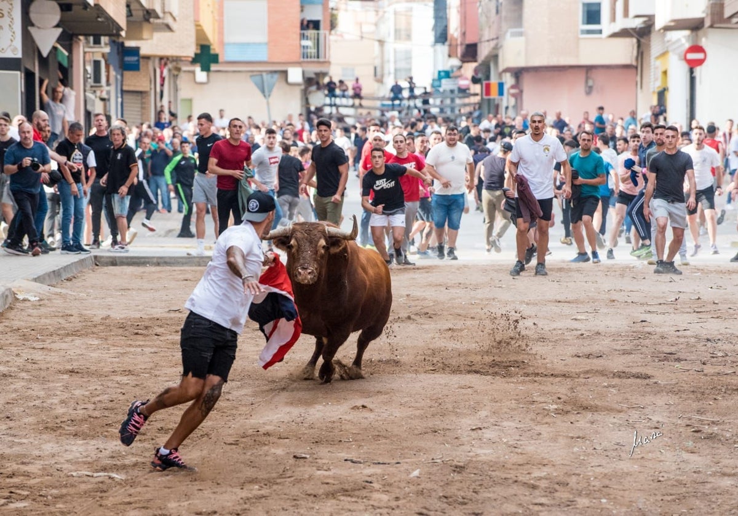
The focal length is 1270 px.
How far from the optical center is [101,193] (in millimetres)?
18922

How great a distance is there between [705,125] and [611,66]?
19989 millimetres

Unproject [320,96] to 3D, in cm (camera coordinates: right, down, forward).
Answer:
(-232, -766, 6034)

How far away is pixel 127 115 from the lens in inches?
1767

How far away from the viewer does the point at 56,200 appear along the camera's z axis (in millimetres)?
18797

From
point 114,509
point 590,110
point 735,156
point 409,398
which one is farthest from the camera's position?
point 590,110

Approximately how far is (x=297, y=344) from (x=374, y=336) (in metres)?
1.58

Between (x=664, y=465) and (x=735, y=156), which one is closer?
(x=664, y=465)

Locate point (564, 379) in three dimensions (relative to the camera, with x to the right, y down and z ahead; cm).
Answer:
(145, 90, 938)

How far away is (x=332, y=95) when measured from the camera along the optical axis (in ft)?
195

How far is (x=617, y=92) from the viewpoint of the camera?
52969mm

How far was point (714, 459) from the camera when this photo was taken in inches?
273

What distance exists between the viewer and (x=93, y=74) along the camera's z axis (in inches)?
1300

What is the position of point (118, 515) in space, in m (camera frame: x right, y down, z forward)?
(-1.15, 1.19, 5.86)

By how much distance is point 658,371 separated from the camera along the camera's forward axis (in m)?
9.67

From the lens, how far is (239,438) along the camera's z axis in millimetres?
7488

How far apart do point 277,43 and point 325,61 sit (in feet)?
8.07

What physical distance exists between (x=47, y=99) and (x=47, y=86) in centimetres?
209

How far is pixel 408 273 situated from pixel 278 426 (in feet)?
30.5

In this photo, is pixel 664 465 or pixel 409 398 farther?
pixel 409 398

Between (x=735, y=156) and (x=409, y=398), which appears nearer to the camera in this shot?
(x=409, y=398)

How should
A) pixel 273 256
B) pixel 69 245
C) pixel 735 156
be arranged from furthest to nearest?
pixel 735 156, pixel 69 245, pixel 273 256

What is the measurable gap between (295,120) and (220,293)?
51.7 meters
